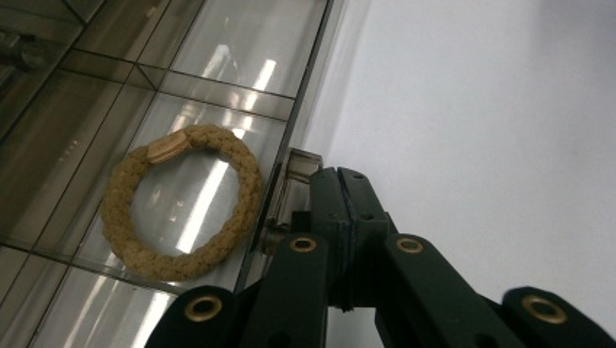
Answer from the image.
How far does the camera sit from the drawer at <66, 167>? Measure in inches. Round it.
5
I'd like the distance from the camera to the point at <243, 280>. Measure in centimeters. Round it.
9
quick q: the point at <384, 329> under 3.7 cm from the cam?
nope
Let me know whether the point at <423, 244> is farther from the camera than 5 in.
nope
